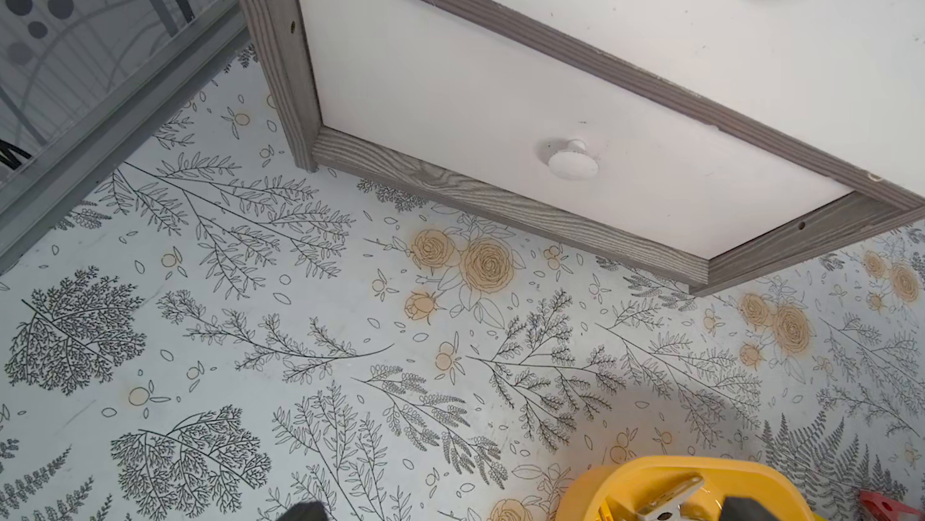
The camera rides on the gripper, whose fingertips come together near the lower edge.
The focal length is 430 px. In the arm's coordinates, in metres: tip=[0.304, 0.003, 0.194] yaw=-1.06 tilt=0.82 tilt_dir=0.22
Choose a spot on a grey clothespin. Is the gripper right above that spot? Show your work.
Grey clothespin: at (662, 516)
Spot straight below the gripper: (429, 457)
Gap right in the image ~ 0.155 m
Gap up in the image ~ -0.038 m
Image right, in the arm's axes = (cos(yaw), sin(yaw)) = (cos(-1.06), sin(-1.06)) = (0.489, -0.872)
Image up, in the arm's axes = (-sin(yaw), cos(yaw)) = (0.872, 0.489)
Move = gap right * image right + gap up * image up = 0.155 * (0.489, -0.872) + (-0.038) * (0.872, 0.489) = (0.043, -0.154) m
New position = tip + move = (0.304, 0.003) + (0.043, -0.154) = (0.347, -0.151) m
Distance to move = sqrt(0.043**2 + (-0.154)**2) = 0.160 m
Lined up (within 0.02 m)? 0.160 >= 0.02, so no
